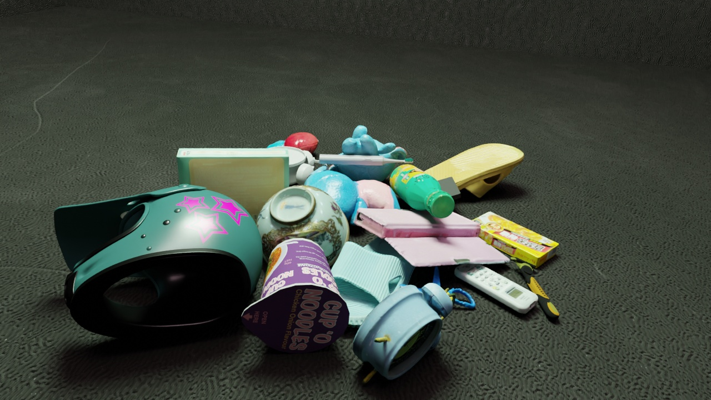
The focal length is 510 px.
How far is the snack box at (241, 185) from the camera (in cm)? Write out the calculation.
Edge pixels: (178, 180), (289, 180)
Real size ≈ 20.3 cm
Apparent size = 289 - 178 = 111 px
Depth = focal length * real size / apparent size = 510 * 20.3 / 111 = 93.3 cm
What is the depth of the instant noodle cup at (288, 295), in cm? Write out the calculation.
Edge pixels: (295, 238), (295, 352)
Real size ≈ 15.6 cm
Apparent size = 352 - 238 = 114 px
Depth = focal length * real size / apparent size = 510 * 15.6 / 114 = 69.8 cm
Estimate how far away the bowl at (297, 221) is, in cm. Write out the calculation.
Edge pixels: (256, 224), (348, 224)
Real size ≈ 15.1 cm
Apparent size = 348 - 256 = 92 px
Depth = focal length * real size / apparent size = 510 * 15.1 / 92 = 83.7 cm
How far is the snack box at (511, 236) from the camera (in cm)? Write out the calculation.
Edge pixels: (473, 219), (552, 256)
Real size ≈ 16.3 cm
Apparent size = sqrt((552 - 473)^2 + (256 - 219)^2) = 87 px
Depth = focal length * real size / apparent size = 510 * 16.3 / 87 = 95.6 cm
